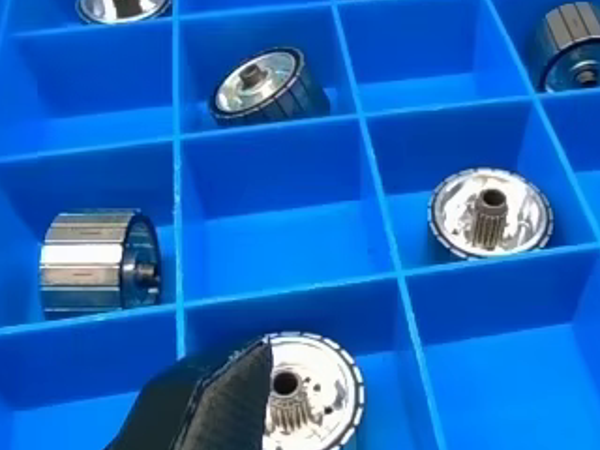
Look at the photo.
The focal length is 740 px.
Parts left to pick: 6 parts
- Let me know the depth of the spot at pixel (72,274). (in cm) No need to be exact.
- The distance from the camera to the spot at pixel (72,274) is 19 centimeters.
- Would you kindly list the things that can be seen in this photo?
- The photo shows a blue divided tray, several shiny cylindrical metal parts and a black gripper finger.
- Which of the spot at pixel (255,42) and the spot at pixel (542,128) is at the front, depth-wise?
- Measured from the camera, the closer of the spot at pixel (255,42) and the spot at pixel (542,128) is the spot at pixel (542,128).
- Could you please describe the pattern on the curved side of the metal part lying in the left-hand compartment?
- Its curved side is covered with shiny rectangular panels separated by thin dark lines.
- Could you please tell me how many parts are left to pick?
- 6 parts
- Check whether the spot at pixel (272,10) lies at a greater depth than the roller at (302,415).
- Yep
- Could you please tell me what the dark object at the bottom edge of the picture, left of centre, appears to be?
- It appears to be a black gripper finger with a ridged or textured surface.
